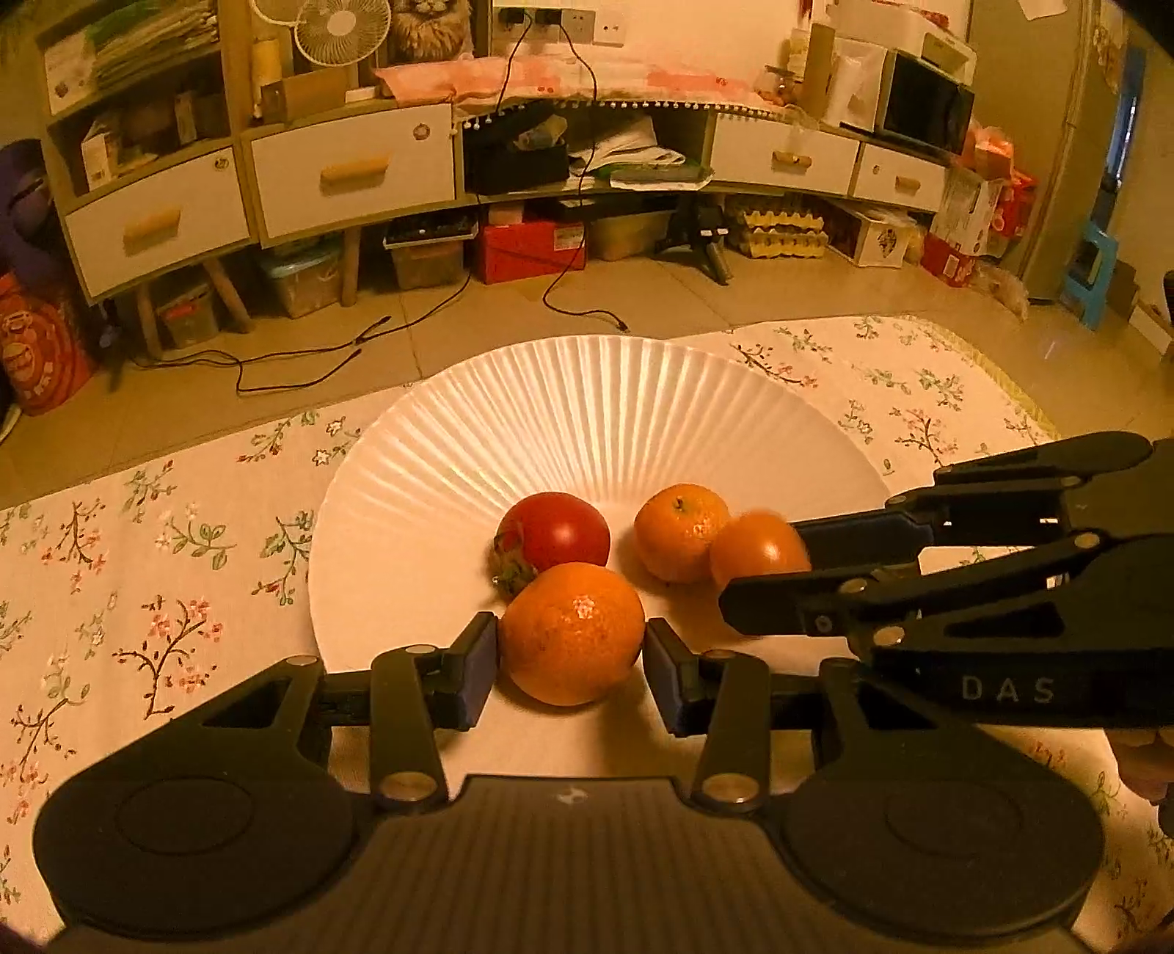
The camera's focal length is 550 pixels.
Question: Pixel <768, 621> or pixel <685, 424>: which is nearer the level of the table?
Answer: pixel <685, 424>

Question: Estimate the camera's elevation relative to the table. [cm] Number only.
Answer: 17.7

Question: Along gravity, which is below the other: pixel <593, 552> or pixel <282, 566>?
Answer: pixel <282, 566>

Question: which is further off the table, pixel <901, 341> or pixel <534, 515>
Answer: pixel <534, 515>

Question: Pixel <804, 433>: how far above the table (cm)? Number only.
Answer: 3.4

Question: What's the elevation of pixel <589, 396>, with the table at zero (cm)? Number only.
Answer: 2.4

